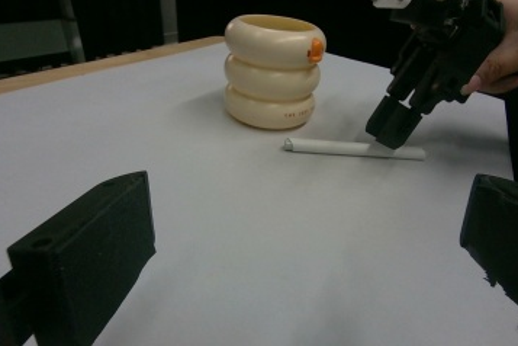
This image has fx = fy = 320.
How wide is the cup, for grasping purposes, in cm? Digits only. 9.6
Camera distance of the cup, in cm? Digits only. 28.4
